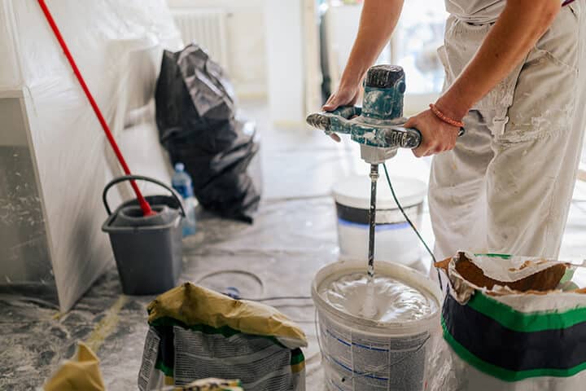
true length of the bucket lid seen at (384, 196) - 1 ft.
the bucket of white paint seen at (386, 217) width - 1 ft.
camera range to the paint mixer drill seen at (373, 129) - 6 ft.
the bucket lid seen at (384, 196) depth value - 9 ft.
